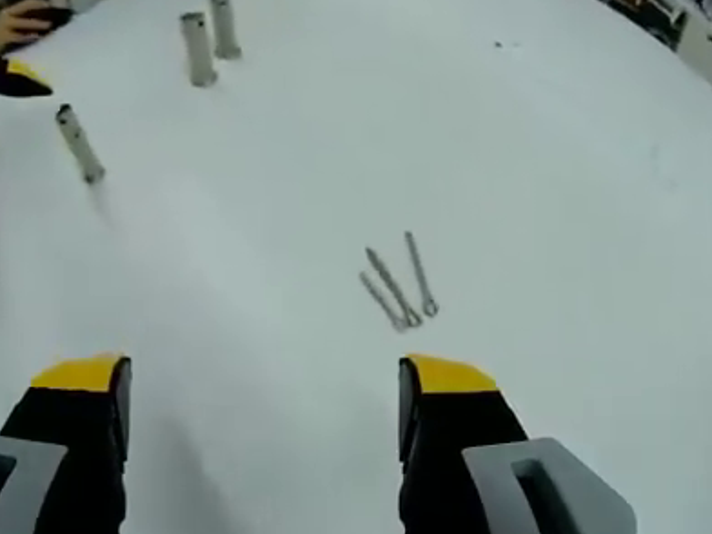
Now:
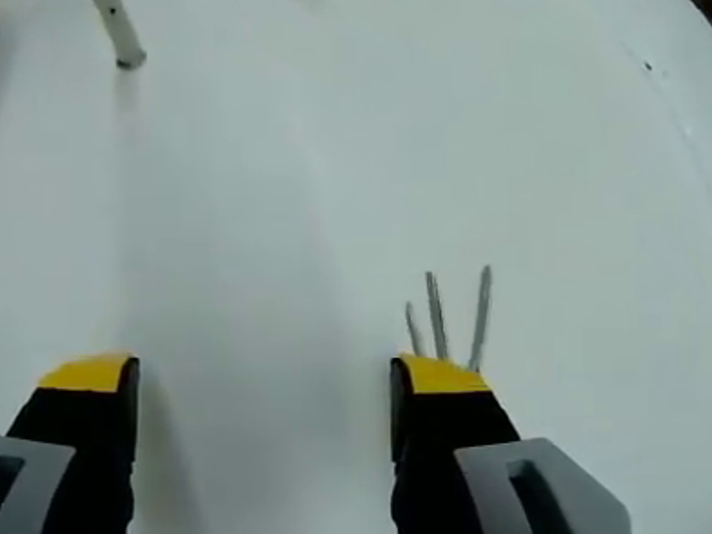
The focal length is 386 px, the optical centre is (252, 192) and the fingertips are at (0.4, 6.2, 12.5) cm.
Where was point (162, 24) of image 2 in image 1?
[110, 138]
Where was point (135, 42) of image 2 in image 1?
[95, 160]
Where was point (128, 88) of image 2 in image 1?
[98, 198]
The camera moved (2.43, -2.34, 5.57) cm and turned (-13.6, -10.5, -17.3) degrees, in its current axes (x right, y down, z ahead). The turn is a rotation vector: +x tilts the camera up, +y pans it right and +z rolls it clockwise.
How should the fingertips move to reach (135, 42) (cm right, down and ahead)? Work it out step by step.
In image 1: (95, 160)
Lens distortion: significant, but it mostly cancels in the depth
Without the rotation = (95, 160) rotated by (13.6, 10.5, 17.3) degrees = (195, 33)
Parallax in x = 195 - 135 = 60 px
Pixels from centre = 195 - 252 = -57 px
Depth = (focal length × move right - pixels from centre × move ahead) / parallax = (386 × 2.43 - (-57) × 5.57) / 60 = (937.98 - (-317.49)) / 60 = 1255.47 / 60 = 20.9 cm
Right of the camera ≈ -7.0 cm
Down from the camera ≈ -8.9 cm
Offset = (right, down, depth) - fingertips = (-7.0, -8.9, 20.9) - (0.4, 6.2, 12.5) = (-7.4, -15.1, 8.4) cm
If I closed now, would that point be between the fingertips? no
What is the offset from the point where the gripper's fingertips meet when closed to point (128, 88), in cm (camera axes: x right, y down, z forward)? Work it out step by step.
In image 1: (98, 198)
Lens distortion: small
Without the rotation = (98, 198) rotated by (13.6, 10.5, 17.3) degrees = (189, 73)
Parallax in x = 189 - 128 = 61 px
Pixels from centre = 189 - 252 = -63 px
Depth = (focal length × move right - pixels from centre × move ahead) / parallax = (386 × 2.43 - (-63) × 5.57) / 61 = (937.98 - (-350.91)) / 61 = 1288.89 / 61 = 21.1 cm
Right of the camera ≈ -7.3 cm
Down from the camera ≈ -6.1 cm
Offset = (right, down, depth) - fingertips = (-7.3, -6.1, 21.1) - (0.4, 6.2, 12.5) = (-7.7, -12.3, 8.6) cm
If I closed now, would that point be between the fingertips? no
